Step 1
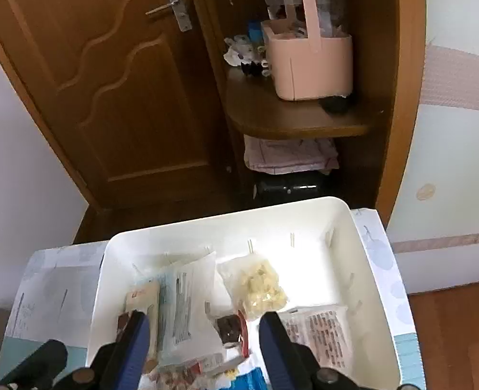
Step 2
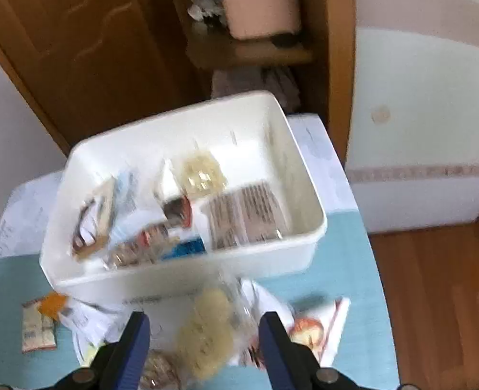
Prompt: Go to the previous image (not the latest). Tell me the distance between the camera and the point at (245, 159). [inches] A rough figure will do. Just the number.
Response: 35

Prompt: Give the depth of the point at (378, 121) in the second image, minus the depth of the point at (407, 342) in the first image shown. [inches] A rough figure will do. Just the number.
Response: 14

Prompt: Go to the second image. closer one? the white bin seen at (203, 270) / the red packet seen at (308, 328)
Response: red packet

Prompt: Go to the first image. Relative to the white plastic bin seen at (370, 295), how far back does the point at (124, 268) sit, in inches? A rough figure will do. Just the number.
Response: 4

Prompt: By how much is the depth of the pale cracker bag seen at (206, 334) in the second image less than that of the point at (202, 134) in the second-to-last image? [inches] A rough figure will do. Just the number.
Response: 39

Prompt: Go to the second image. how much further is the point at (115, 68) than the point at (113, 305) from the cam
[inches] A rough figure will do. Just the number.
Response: 32

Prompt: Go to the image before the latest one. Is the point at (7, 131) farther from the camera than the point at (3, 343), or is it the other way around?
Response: point at (7, 131)

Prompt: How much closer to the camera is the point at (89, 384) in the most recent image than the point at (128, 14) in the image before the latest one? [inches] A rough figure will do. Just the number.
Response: 31

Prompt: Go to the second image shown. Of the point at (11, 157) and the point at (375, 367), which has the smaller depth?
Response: point at (375, 367)

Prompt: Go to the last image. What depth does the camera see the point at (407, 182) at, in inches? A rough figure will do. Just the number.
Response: 32

